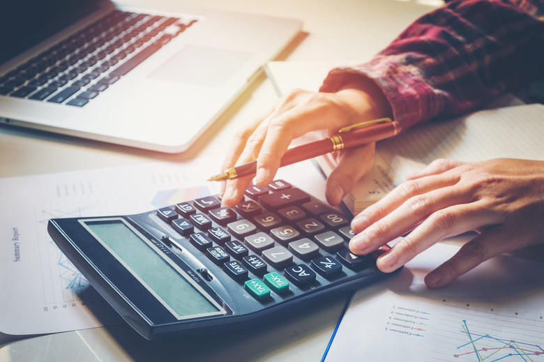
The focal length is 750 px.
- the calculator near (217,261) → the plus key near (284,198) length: 0.076 m.
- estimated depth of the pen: 0.507 m.
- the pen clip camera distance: 0.531 m.
